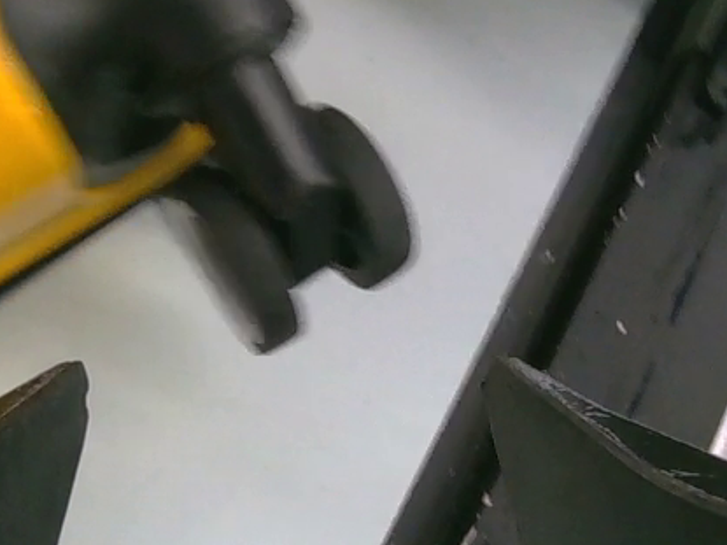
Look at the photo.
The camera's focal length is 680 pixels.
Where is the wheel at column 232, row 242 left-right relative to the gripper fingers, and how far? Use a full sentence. The horizontal offset in the image from the tool tip to the wheel at column 232, row 242 is 1.6 centimeters left.
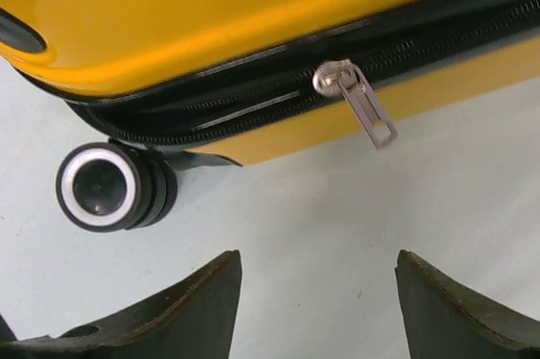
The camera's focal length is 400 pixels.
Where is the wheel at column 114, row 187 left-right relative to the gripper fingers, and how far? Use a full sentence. The horizontal offset in the image from the tool tip to the wheel at column 114, row 187 is 12.4 centimeters left.
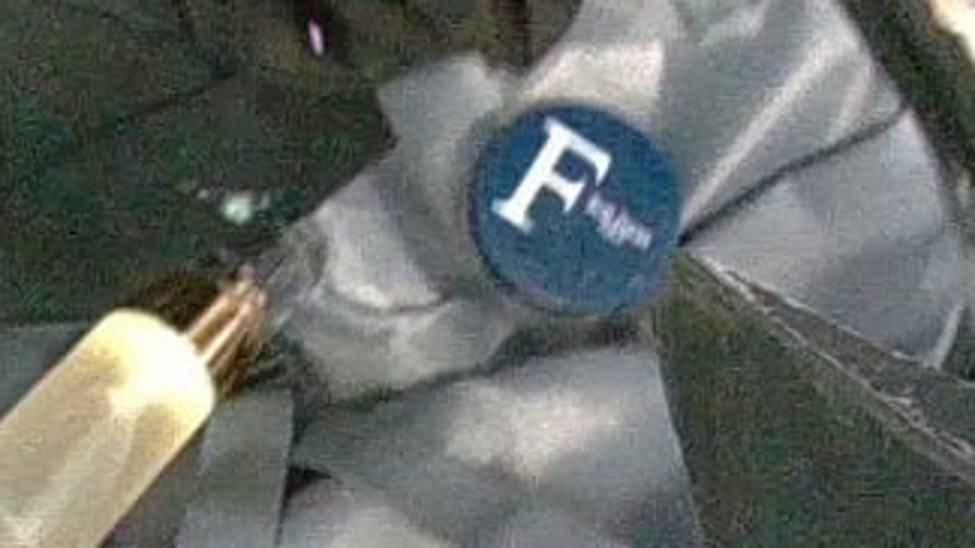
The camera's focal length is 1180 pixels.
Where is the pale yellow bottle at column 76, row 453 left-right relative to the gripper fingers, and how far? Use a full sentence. The horizontal offset in the image from the tool tip to the pale yellow bottle at column 76, row 453 is 5.7 centimeters left.
